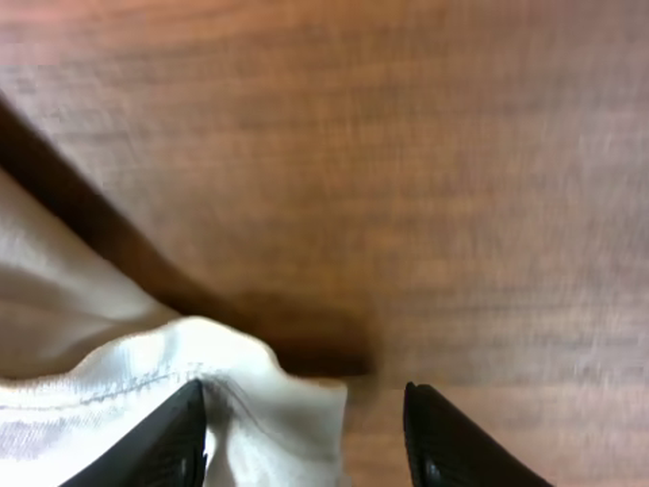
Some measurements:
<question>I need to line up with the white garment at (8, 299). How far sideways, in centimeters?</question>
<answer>Should be 7.2 cm left.</answer>
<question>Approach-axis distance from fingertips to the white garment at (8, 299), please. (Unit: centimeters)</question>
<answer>Close to 1.6 cm.</answer>
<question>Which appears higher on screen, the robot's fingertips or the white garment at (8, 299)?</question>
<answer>In the picture, the white garment at (8, 299) appears higher than the robot's fingertips.</answer>
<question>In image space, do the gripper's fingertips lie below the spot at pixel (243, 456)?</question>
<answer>No.</answer>
